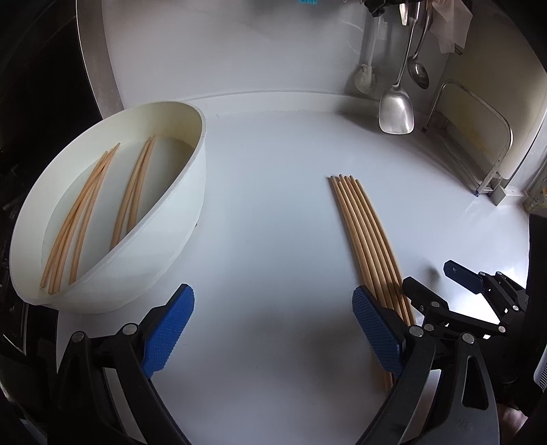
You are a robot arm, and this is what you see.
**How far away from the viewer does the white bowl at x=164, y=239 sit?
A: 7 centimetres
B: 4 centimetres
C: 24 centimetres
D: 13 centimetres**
D

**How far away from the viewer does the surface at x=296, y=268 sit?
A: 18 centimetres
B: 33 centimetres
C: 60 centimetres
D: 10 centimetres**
A

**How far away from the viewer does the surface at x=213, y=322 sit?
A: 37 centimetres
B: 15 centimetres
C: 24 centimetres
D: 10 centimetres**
B

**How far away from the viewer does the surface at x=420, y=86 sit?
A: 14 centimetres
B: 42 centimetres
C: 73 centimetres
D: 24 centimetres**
D

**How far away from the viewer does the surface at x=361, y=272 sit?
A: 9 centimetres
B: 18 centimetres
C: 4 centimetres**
B

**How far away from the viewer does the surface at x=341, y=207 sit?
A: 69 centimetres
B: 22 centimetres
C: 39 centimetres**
B

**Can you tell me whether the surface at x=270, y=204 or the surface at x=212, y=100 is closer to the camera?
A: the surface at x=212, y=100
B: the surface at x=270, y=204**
B

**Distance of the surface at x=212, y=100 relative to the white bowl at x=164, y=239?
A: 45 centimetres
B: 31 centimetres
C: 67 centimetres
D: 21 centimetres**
B

